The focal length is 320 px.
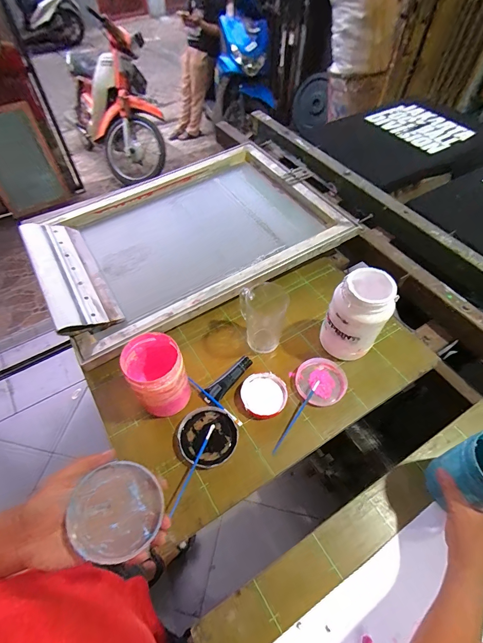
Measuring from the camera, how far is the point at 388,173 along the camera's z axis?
1.161m

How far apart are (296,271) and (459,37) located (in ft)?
6.154

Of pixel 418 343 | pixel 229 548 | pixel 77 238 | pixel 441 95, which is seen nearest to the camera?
pixel 418 343

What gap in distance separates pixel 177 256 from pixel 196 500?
525 millimetres

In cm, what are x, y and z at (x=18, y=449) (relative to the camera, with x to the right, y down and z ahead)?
(-104.5, 60.3, 145.4)

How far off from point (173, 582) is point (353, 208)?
1.395 m

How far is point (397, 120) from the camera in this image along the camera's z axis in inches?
46.93

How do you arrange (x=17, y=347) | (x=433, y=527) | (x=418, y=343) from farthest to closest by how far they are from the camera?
(x=17, y=347) > (x=418, y=343) > (x=433, y=527)

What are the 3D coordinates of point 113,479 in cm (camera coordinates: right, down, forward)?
(-13.6, 16.8, 32.9)

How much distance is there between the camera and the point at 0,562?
283mm

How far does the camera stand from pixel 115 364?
602 millimetres

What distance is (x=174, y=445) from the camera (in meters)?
0.518

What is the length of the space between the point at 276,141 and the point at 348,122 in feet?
1.355

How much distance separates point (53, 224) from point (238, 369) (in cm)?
60.6

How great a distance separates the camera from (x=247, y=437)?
1.725ft

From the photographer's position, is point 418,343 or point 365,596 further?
point 418,343

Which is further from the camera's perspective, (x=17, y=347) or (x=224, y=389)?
(x=17, y=347)

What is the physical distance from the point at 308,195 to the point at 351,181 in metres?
0.161

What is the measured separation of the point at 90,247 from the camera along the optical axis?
2.638 ft

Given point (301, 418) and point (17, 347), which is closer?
point (301, 418)

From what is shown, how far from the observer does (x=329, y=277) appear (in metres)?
0.765

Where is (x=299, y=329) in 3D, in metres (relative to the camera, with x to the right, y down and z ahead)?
(0.120, 0.017, 0.664)

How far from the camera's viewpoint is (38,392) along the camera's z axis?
1.555 meters
